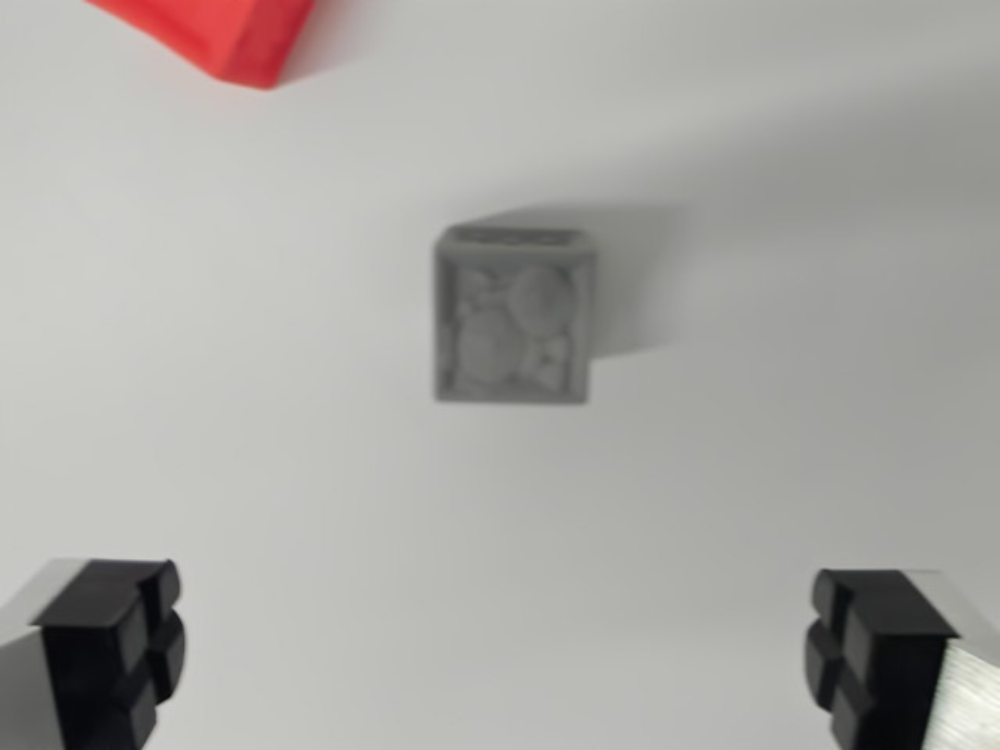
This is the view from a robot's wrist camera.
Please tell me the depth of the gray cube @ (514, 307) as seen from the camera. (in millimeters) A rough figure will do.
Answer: I'd estimate 264 millimeters.
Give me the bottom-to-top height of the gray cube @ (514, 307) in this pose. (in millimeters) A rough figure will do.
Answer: It's 53 millimeters tall.
